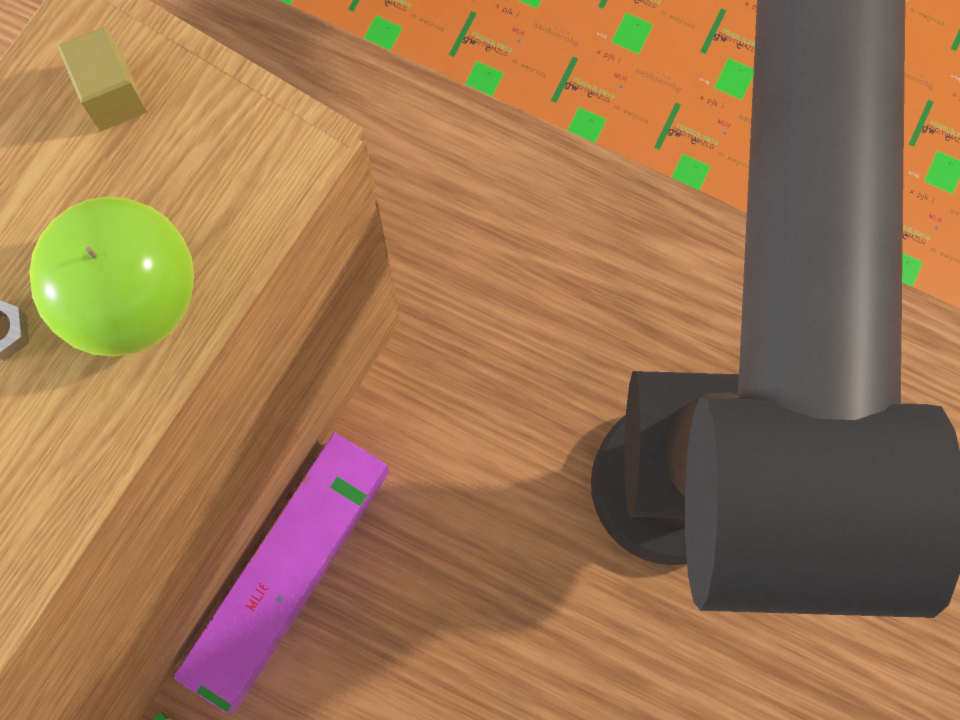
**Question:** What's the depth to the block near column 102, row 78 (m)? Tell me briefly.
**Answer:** Depth: 0.695 m.

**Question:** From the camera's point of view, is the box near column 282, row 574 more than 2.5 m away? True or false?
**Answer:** False

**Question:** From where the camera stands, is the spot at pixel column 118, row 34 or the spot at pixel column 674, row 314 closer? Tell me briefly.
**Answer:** Should be the spot at pixel column 118, row 34.

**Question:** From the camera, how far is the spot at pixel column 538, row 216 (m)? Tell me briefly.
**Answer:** 1.128 m from the camera.

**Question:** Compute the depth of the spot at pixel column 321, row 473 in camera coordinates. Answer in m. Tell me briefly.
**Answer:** About 1.044 m from the camera.

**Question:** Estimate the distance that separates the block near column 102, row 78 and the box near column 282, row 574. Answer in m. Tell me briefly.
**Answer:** 0.442 m

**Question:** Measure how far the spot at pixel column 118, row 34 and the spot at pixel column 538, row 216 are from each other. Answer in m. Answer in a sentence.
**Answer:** I get 0.453 m.

